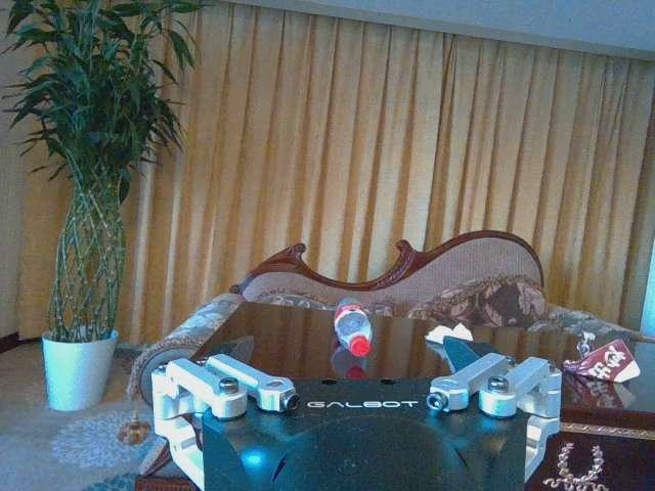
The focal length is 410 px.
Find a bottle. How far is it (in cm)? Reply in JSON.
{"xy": [354, 324], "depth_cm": 70.9}
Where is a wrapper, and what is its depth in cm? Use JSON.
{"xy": [604, 363], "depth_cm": 70.2}
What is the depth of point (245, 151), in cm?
264.5
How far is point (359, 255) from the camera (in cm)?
273.5
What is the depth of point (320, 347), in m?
0.722
